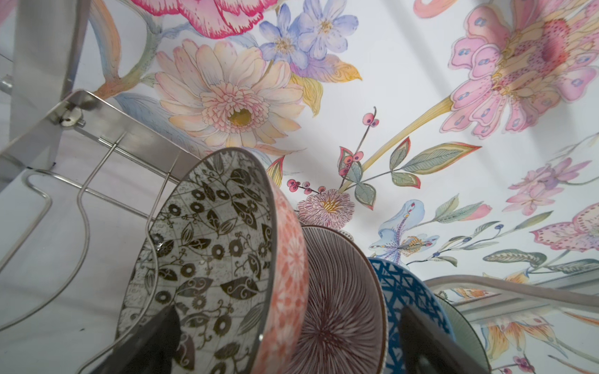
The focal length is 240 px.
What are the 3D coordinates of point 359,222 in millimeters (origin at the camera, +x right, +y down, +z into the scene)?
(93, 51, 376)

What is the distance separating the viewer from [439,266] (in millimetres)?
483

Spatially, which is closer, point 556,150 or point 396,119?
point 396,119

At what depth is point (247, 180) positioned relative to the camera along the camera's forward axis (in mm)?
131

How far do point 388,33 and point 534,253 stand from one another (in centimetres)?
47.3

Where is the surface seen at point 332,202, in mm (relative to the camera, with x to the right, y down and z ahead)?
(45, 20, 338)

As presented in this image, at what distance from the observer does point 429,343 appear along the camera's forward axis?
7.9cm

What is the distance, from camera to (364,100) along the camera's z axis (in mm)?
240

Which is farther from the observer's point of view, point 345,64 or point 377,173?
point 377,173

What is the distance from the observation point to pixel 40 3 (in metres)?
0.084

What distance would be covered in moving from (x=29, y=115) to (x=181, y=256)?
10.8 centimetres

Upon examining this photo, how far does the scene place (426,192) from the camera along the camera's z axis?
0.339 meters

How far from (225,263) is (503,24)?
0.280m

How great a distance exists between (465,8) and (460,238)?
34.1cm

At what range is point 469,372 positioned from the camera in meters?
0.064

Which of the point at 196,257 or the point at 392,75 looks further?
the point at 392,75

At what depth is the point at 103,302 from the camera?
0.141 m

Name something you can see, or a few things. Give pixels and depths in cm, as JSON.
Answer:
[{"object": "dish rack", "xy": [31, 145], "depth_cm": 10.9}]
